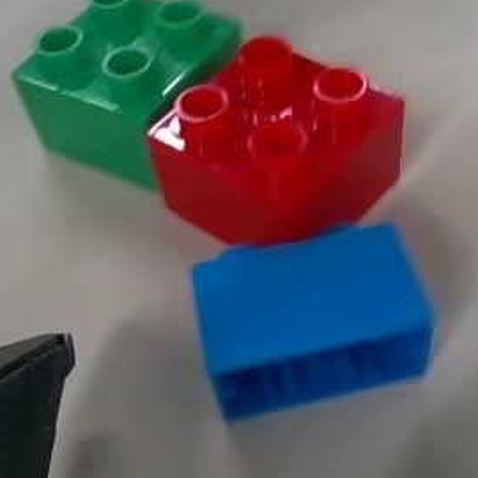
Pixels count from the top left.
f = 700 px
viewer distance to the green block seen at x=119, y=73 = 122 mm.
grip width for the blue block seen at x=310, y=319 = 31 mm.
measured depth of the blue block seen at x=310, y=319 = 95 mm.
